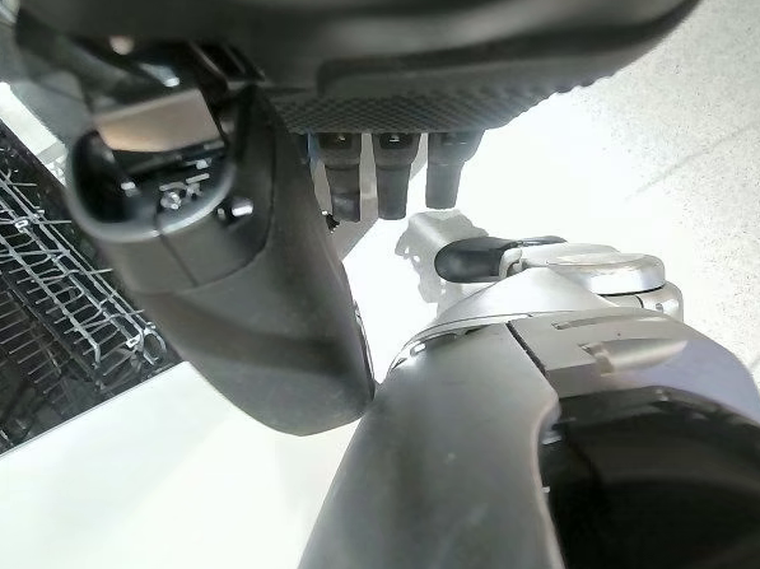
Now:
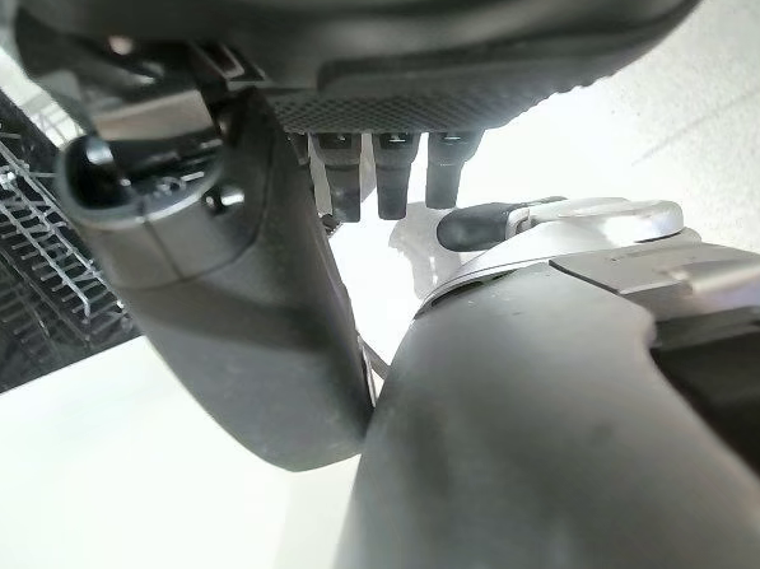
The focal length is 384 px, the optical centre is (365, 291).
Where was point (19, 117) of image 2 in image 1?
[35, 164]
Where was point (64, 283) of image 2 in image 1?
[75, 328]
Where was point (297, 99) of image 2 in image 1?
on the gripper
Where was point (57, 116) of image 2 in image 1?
hidden
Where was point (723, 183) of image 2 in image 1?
[716, 216]
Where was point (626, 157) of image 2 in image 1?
[619, 192]
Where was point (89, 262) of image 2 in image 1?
[100, 303]
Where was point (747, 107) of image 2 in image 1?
[737, 142]
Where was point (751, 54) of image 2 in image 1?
[739, 91]
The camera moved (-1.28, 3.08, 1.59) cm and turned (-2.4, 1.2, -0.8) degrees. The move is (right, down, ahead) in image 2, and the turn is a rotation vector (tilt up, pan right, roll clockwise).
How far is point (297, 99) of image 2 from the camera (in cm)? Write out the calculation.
Match in image 1: it moves with the camera, so can't triangulate
Depth ~ 6.3 cm
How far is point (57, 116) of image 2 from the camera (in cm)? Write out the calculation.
Match in image 1: hidden, so can't triangulate
Depth ~ 62.2 cm
